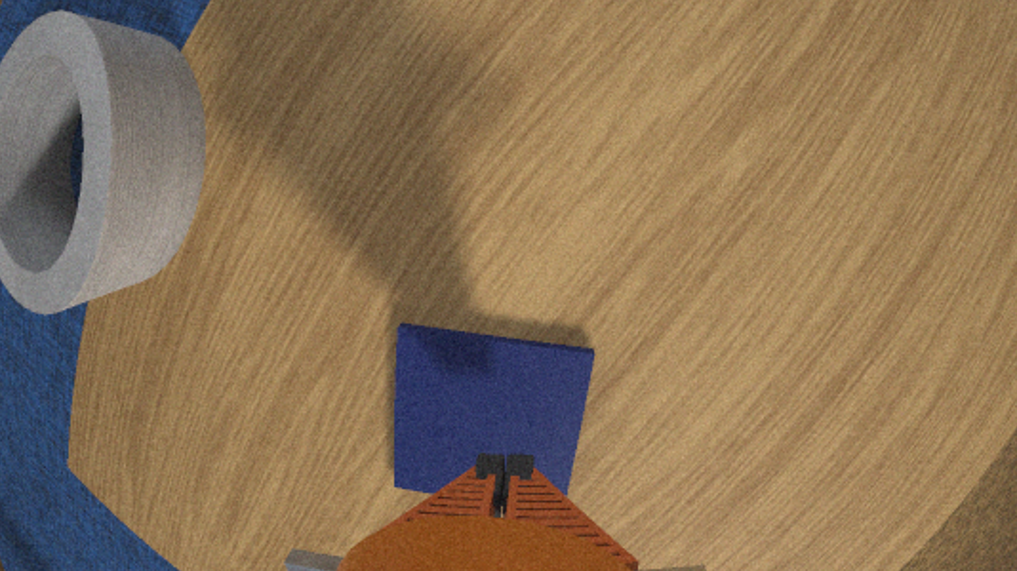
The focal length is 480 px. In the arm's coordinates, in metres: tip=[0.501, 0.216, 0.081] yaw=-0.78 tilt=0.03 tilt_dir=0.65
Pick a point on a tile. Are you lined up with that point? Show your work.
Tile: at (484, 404)
Where the gripper would land: (509, 435)
Gap right in the image ≈ -0.008 m
Gap up in the image ≈ 0.011 m
Image right, in the arm's axes = (cos(yaw), sin(yaw)) = (cos(-0.78), sin(-0.78)) = (0.711, -0.703)
Image up, in the arm's axes = (-sin(yaw), cos(yaw)) = (0.703, 0.711)
Move = gap right × image right + gap up × image up = -0.008 × (0.711, -0.703) + 0.011 × (0.703, 0.711) = (0.002, 0.013) m
Goal = tip + move = (0.501, 0.216) + (0.002, 0.013) = (0.503, 0.229) m
Length of the move = √(0.002² + 0.013²) = 0.013 m
Lined up (within 0.02 m)? 0.013 < 0.02, so yes
